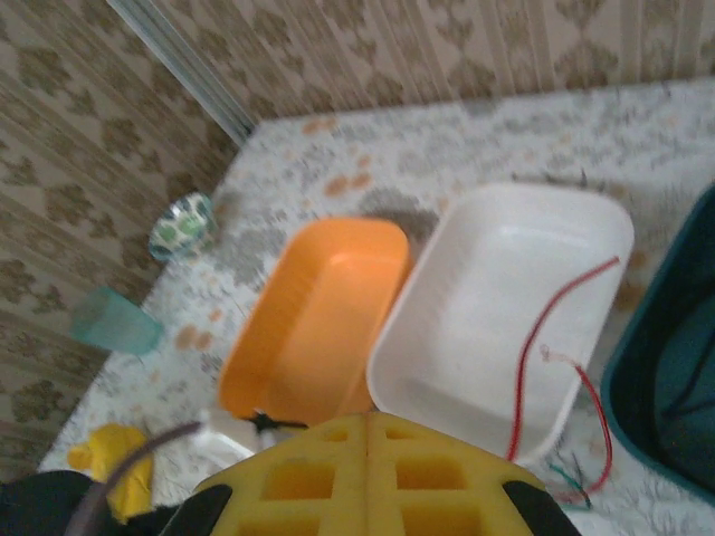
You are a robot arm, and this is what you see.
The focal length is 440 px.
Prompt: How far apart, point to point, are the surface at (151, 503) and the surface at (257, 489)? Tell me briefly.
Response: Best guess: 538 mm.

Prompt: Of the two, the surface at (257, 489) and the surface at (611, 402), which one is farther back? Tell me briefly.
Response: The surface at (611, 402), by depth.

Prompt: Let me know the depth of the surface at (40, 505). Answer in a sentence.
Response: I'd estimate 182 mm.

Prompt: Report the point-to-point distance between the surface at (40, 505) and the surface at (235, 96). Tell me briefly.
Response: Looks like 795 mm.

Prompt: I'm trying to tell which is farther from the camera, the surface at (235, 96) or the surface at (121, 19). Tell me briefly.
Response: The surface at (235, 96).

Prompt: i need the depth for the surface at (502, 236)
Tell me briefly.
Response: 455 mm or so.

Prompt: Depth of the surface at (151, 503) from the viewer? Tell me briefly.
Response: 491 mm, roughly.

